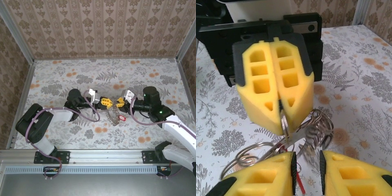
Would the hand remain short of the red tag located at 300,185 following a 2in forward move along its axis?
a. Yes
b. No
a.
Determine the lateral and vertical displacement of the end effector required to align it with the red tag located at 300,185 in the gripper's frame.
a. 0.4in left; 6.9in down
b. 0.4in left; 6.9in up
a.
